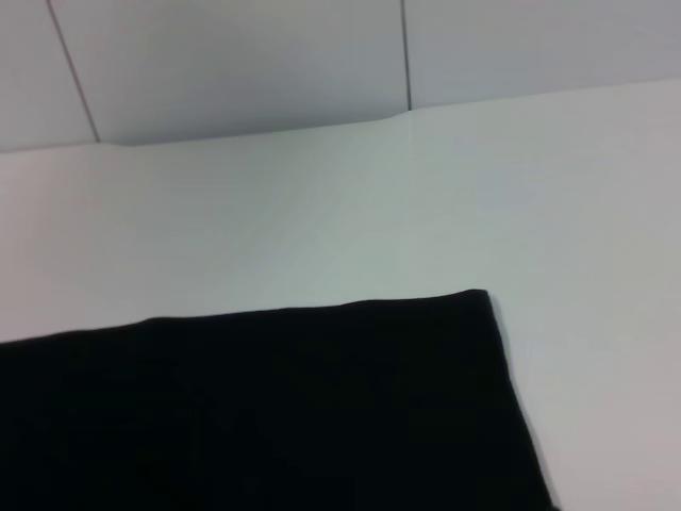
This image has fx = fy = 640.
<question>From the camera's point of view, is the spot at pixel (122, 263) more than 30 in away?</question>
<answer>nope</answer>
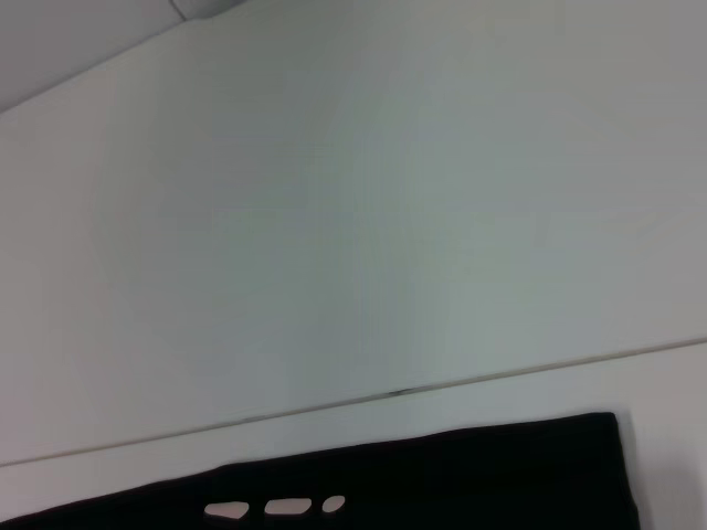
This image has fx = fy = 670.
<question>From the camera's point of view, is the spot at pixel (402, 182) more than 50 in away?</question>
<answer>nope</answer>
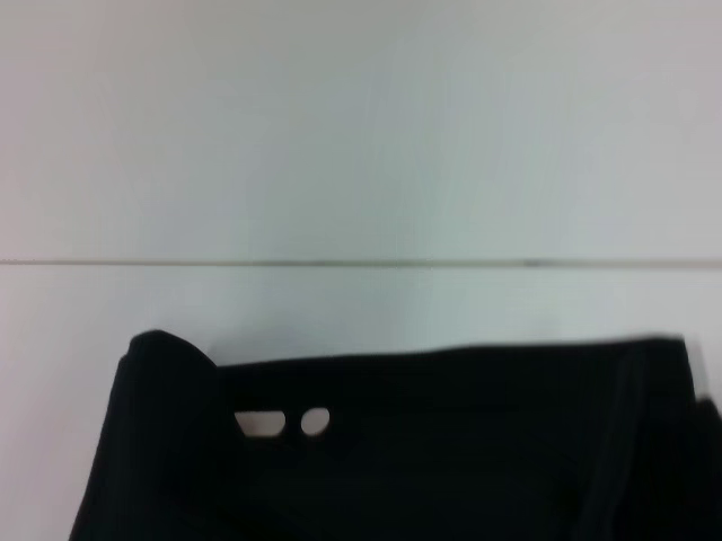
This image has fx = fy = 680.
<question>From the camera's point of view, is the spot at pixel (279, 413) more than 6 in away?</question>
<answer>yep</answer>
